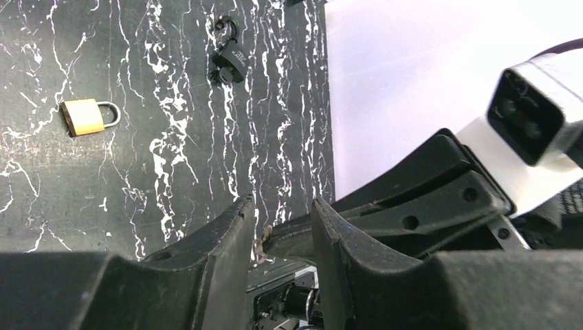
how far is it the surface at 509,138 to the surface at 549,63
Give it in centimeters. A rough figure will do. Format: JSON
=> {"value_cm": 4}
Any idea how far the surface at 322,33 is from the surface at 182,87? Give it in centimeters. A rough figure will do. Format: JSON
=> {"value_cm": 54}
Which one is more in the foreground, the surface at 322,33 or the surface at 74,238? Format: JSON
=> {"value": "surface at 74,238"}
